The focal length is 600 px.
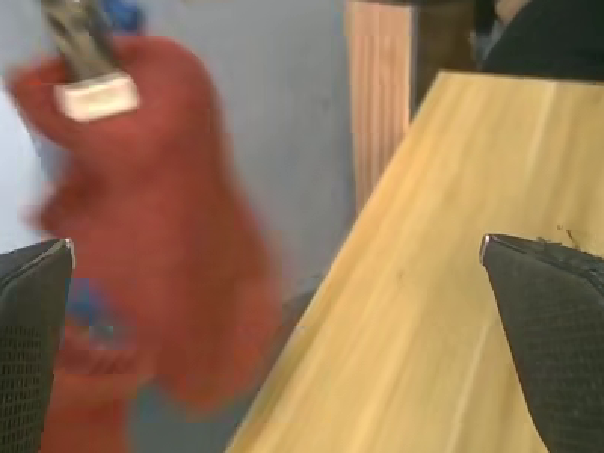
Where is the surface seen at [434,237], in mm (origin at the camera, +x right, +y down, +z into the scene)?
(83, 7, 393)

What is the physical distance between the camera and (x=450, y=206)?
41.1 centimetres

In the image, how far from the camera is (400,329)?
13.40 inches

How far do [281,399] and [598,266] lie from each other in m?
0.24

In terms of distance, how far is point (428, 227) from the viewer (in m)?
0.40

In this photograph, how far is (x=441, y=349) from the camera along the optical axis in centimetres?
32.9

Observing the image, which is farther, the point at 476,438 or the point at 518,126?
the point at 518,126

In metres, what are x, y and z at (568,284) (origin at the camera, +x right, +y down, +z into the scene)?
(0.036, 0.008, 0.086)

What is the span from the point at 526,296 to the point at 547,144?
38.0 centimetres

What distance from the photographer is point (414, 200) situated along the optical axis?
0.42 m

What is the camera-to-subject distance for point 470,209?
0.41 meters

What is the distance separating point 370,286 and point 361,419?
0.09 meters

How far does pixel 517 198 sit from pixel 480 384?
5.81 inches

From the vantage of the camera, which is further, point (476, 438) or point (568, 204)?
point (568, 204)

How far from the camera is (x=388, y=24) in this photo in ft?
1.54

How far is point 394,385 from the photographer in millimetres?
313

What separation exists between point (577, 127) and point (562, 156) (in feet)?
0.12

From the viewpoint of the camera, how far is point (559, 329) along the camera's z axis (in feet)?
0.29

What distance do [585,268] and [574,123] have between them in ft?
1.36

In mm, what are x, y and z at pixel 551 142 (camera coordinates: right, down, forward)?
(178, -61, 445)
